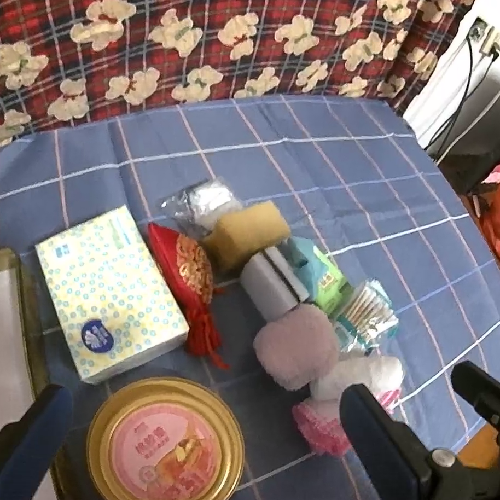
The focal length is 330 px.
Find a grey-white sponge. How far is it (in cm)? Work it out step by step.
Location: (272, 284)
Endpoints: (253, 256), (289, 311)
Size in pixels = sqrt((289 - 253)^2 + (311 - 256)^2) = 66 px
Physical size: about 5.6 cm
Depth = focal length * physical size / size in pixels = 330 * 5.6 / 66 = 28.0 cm
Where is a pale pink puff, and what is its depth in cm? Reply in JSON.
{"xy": [295, 349], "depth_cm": 25.5}
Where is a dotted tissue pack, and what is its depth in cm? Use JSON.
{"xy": [108, 297], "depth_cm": 25.2}
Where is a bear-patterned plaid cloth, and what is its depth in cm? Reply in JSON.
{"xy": [105, 18], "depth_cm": 26.5}
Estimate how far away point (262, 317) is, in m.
0.32
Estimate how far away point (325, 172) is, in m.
0.42
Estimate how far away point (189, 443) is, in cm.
21.9
